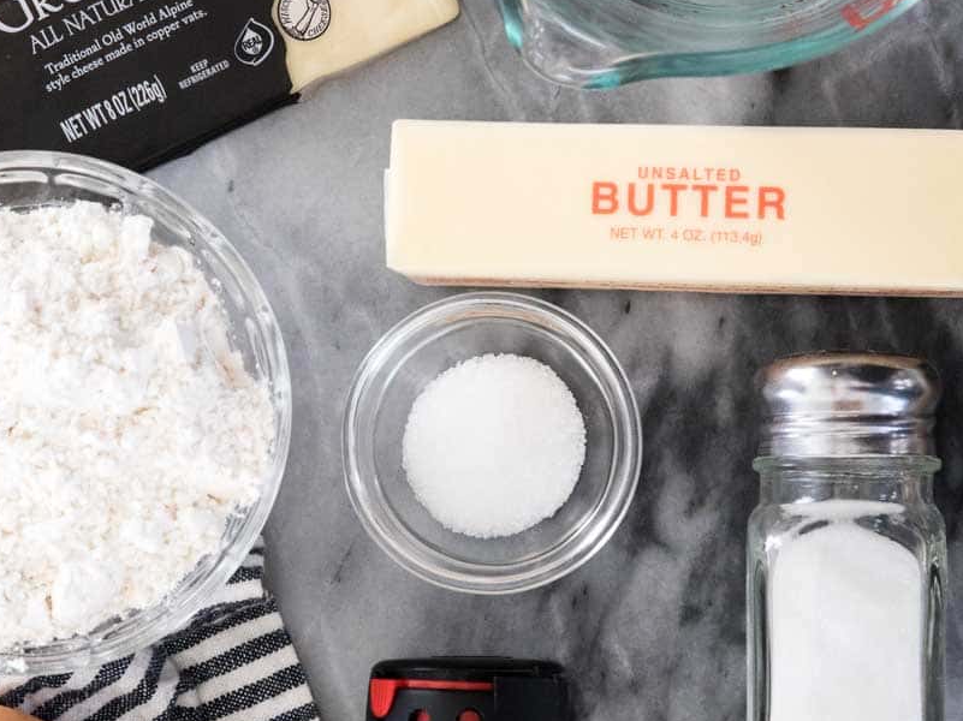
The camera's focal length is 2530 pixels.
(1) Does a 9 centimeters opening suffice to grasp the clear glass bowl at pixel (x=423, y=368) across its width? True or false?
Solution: true
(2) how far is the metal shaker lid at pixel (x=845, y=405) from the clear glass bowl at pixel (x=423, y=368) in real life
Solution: 9.1 centimeters
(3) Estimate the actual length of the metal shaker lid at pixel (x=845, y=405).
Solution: 3.4 centimeters
